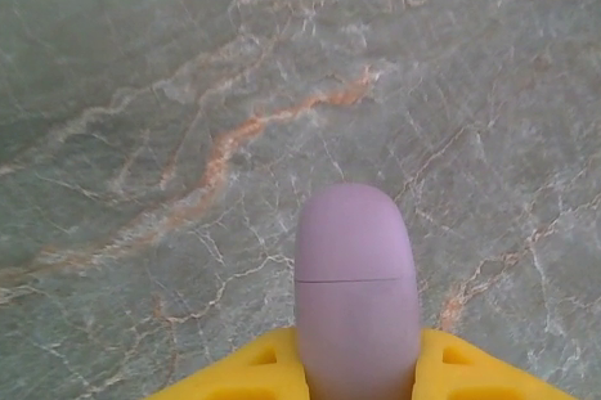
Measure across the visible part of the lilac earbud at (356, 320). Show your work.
True size ≈ 1.9 cm
Endpoints: (296, 325), (419, 315)
Size in the image = √((419 - 296)² + (325 - 315)²) = 123 px
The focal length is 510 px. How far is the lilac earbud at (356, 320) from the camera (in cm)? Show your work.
Depth = focal length × true size / size in the image = 510 × 1.9 / 123 = 7.9 cm
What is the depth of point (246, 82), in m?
0.182
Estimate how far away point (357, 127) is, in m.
0.205
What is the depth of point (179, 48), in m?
0.172
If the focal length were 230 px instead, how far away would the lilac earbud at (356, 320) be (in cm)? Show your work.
Depth = focal length × true size / size in the image = 230 × 1.9 / 123 = 3.6 cm
